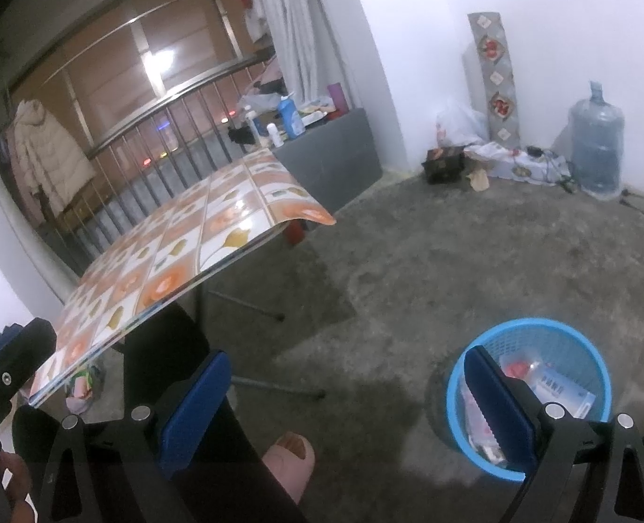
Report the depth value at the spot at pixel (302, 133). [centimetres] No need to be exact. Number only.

109

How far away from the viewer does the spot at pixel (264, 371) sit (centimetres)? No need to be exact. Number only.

67

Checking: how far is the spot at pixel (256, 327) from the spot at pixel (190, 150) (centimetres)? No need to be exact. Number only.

213

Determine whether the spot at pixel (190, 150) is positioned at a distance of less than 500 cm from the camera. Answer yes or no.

yes

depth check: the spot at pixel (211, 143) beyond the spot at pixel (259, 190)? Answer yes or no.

yes

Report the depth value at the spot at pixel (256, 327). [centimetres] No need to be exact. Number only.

83

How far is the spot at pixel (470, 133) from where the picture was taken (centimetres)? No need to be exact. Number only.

115

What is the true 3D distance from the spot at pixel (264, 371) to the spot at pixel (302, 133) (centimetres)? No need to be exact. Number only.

90

